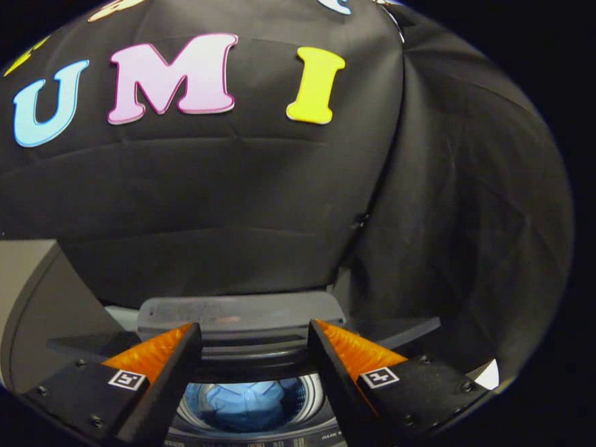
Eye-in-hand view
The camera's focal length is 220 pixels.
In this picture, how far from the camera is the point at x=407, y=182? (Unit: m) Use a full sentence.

From where the picture was taken, the point at x=407, y=182 is about 0.587 meters away.

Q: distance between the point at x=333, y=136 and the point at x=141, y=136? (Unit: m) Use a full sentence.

Going straight from the point at x=333, y=136 to the point at x=141, y=136 covers 0.515 meters.

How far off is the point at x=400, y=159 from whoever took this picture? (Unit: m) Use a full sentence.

The photo places the point at x=400, y=159 at a depth of 0.587 meters.

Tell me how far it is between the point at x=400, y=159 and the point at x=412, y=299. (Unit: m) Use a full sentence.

Measured point to point, the point at x=400, y=159 and the point at x=412, y=299 are 0.501 meters apart.

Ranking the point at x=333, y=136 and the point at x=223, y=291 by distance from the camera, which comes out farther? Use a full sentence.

Of the point at x=333, y=136 and the point at x=223, y=291, the more distant from the viewpoint is the point at x=223, y=291.

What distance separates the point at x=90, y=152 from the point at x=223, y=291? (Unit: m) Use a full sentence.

Between the point at x=90, y=152 and the point at x=223, y=291, the distance is 0.742 meters.

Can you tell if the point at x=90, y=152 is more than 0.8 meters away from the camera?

no

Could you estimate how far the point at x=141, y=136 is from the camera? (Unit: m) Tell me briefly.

The point at x=141, y=136 sits 0.402 meters from the camera.

